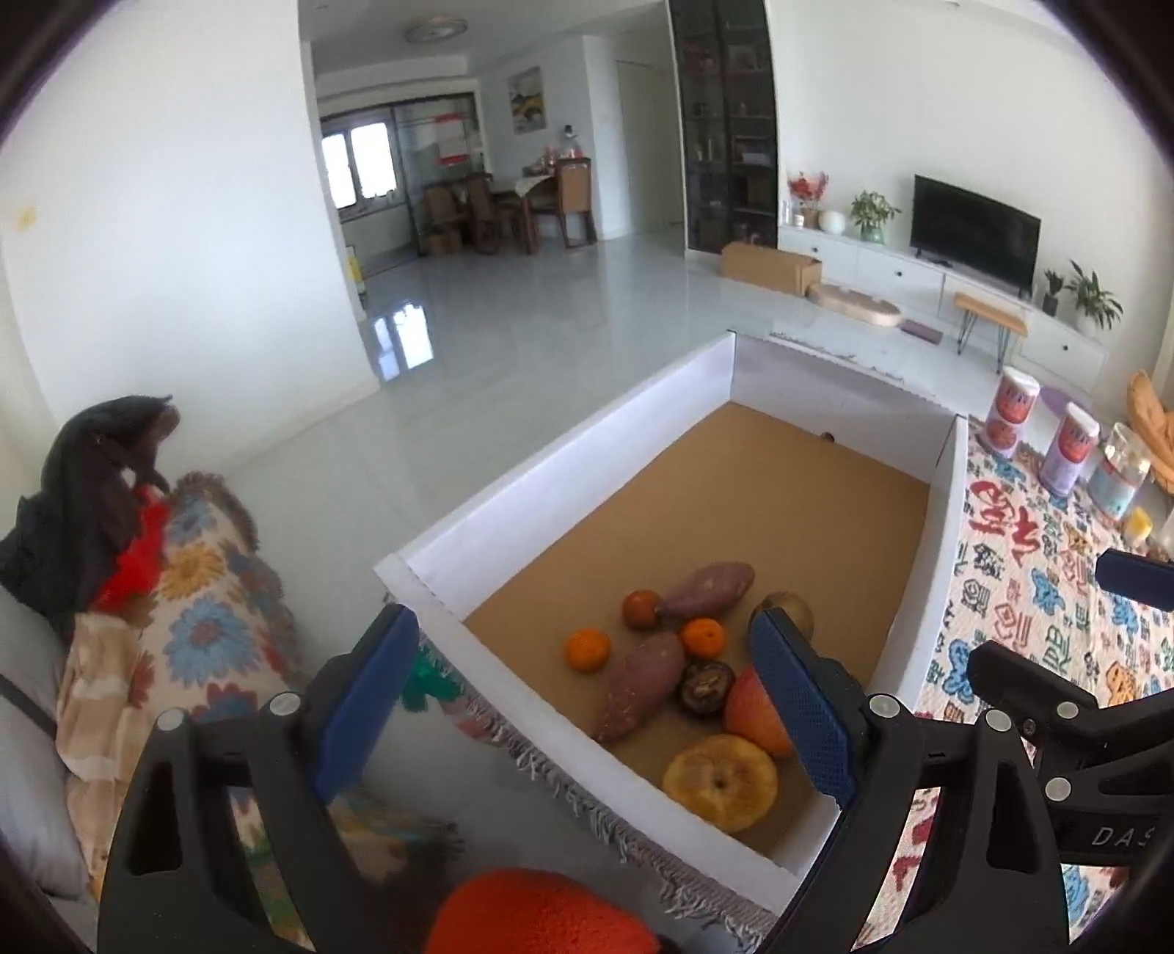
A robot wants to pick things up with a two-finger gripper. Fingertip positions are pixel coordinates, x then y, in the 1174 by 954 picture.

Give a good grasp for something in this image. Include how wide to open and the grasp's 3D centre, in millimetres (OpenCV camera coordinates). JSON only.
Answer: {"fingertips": [[569, 686], [599, 623]], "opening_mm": 57, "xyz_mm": [3, 125, 318]}

